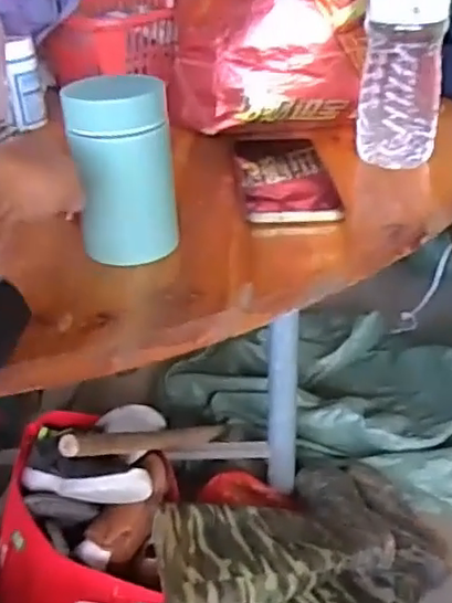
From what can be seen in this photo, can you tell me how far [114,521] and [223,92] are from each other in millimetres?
852

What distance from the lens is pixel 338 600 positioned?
1184 mm

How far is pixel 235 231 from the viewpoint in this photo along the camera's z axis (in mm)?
530

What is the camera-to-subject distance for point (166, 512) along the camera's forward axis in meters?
1.155

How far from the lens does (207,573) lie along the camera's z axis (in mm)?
1067

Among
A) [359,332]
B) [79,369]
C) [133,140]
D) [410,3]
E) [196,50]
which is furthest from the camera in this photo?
[359,332]

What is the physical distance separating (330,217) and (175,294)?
0.165 m

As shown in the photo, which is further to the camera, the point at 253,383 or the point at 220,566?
the point at 253,383

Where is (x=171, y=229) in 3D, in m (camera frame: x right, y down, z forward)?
(-0.038, -0.051, 0.498)

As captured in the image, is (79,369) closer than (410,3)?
Yes

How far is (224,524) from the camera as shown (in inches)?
45.74

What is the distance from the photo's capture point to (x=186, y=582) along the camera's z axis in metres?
1.051

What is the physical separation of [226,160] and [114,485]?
0.627 m

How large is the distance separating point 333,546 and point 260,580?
0.167m

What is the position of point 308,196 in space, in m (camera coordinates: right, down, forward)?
(0.085, -0.108, 0.725)

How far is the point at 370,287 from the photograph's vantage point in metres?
1.993

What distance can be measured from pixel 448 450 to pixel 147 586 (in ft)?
2.138

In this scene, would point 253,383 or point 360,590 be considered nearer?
point 360,590

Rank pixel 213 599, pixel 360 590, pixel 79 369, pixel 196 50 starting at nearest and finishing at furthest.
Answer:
pixel 79 369, pixel 196 50, pixel 213 599, pixel 360 590

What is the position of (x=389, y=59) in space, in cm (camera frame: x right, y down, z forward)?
(13.7, -20.4, 59.8)

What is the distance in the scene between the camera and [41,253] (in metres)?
0.562

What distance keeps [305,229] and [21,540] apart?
0.978 meters

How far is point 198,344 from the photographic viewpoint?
1.422ft
